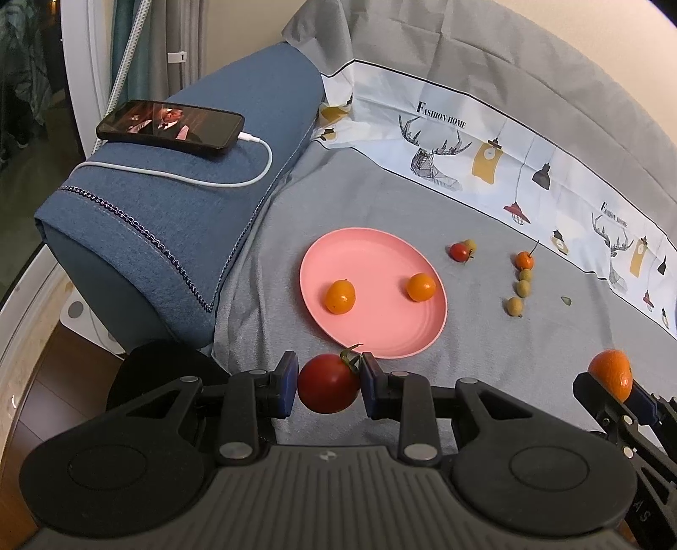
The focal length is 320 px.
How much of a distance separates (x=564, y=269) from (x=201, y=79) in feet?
2.572

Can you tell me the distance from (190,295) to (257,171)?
15.3 centimetres

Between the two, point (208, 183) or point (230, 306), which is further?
point (230, 306)

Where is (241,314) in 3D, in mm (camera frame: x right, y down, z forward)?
(-97, 35, 336)

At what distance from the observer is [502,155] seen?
2.101 feet

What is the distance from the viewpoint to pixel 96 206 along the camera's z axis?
0.201m

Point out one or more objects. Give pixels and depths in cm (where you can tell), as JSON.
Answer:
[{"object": "pink plate", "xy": [381, 321], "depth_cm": 38.7}, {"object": "small red tomato", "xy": [459, 252], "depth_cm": 48.6}, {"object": "printed cloth", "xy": [486, 152], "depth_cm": 64.5}, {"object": "blue cushion", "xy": [169, 220], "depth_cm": 23.7}, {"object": "stem", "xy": [535, 247]}, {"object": "charging phone", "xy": [169, 124], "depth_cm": 26.6}]

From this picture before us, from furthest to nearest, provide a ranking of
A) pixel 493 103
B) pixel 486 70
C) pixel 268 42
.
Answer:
pixel 268 42
pixel 493 103
pixel 486 70

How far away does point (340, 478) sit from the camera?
5.2 cm

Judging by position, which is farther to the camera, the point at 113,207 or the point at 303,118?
the point at 303,118

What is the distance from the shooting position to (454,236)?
52.9 centimetres

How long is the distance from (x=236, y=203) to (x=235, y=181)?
0.032 meters

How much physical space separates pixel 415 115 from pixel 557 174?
0.406 meters

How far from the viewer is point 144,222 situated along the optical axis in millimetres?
220

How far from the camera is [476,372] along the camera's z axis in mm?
374

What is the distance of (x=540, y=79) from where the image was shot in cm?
49.5

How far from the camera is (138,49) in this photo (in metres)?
0.496

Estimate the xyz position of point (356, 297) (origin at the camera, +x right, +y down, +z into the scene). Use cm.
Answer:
(3.3, 1.8, 39.8)
